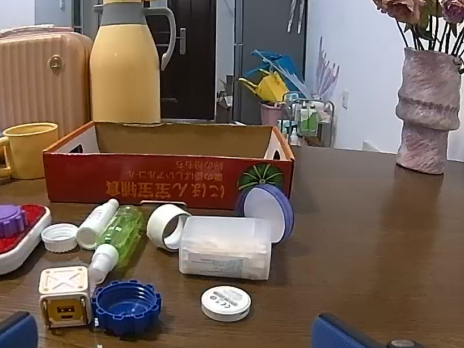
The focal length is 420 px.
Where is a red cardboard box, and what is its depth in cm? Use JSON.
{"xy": [169, 176], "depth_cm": 53.3}
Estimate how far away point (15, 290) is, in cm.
36.8
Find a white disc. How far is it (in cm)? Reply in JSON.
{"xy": [226, 304], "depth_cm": 33.7}
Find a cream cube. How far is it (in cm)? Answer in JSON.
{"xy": [63, 297], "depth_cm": 30.9}
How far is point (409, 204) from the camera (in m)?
0.577
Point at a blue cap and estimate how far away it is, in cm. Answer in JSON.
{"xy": [127, 307], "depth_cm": 33.5}
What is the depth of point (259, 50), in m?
3.064
